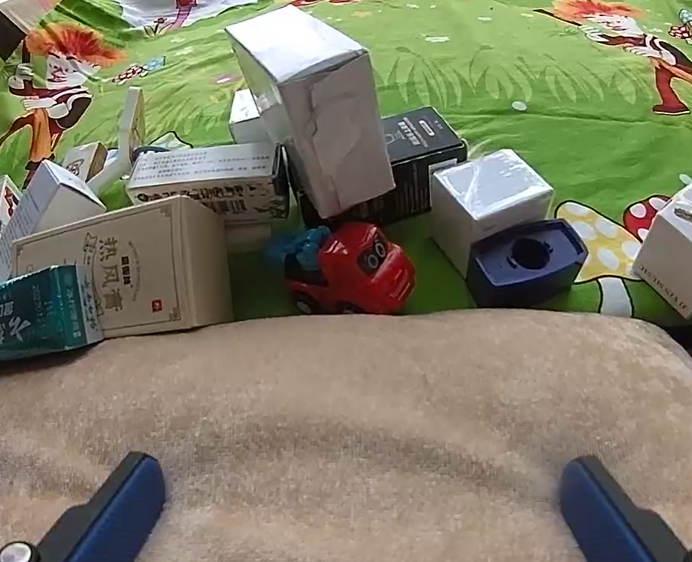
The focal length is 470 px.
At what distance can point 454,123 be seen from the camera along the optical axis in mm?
286

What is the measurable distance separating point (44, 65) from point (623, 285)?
1.852 ft

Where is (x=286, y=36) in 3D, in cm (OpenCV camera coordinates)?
(-2.4, -9.8, 16.9)

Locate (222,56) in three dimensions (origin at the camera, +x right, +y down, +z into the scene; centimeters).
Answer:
(-11.7, -21.5, 40.2)

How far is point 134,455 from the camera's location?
9.9cm

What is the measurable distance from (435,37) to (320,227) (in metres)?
0.27

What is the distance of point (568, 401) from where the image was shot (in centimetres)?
11.6

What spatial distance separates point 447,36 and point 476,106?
12.3cm

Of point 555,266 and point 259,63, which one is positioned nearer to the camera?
point 259,63

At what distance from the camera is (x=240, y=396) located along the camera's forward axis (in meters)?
0.12

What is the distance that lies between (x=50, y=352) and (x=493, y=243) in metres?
0.18

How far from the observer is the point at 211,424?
0.11 meters

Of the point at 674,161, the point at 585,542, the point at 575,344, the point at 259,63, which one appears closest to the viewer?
the point at 585,542

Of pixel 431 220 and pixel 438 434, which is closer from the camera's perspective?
pixel 438 434

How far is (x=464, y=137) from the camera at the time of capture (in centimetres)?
27.7

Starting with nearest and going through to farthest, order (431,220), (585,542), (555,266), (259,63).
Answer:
(585,542) → (259,63) → (555,266) → (431,220)

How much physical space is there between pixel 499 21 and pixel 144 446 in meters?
0.45

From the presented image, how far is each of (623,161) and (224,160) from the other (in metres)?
0.23

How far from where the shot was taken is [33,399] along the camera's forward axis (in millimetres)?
131

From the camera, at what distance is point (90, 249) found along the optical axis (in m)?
0.17

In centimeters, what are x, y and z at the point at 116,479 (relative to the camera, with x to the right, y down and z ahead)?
(-5.2, 4.3, 8.9)

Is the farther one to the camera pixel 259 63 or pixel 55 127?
pixel 55 127

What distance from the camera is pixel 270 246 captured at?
0.22 meters
